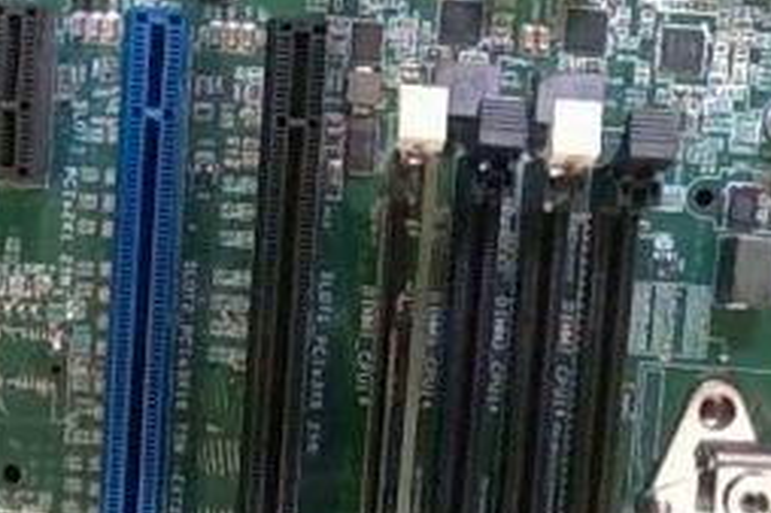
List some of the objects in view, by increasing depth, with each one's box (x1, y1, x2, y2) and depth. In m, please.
- white plastic connector: [546, 97, 604, 173]; 0.161 m
- white plastic connector: [395, 85, 449, 155]; 0.163 m

